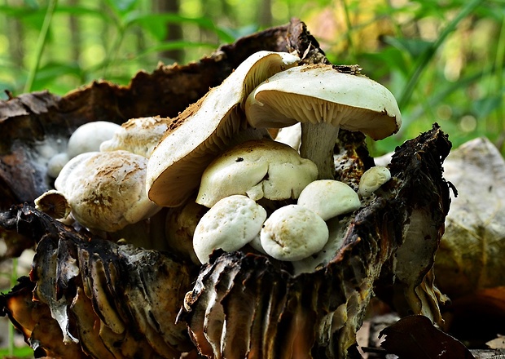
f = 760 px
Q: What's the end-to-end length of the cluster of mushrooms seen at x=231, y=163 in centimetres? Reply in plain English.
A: Somewhere around 5.3 centimetres.
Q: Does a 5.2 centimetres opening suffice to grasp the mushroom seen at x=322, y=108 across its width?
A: yes
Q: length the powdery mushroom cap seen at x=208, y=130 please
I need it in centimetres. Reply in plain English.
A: Maybe 2.7 centimetres.
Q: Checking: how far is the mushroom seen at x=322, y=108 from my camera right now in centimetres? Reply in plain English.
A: That's 10.6 centimetres.
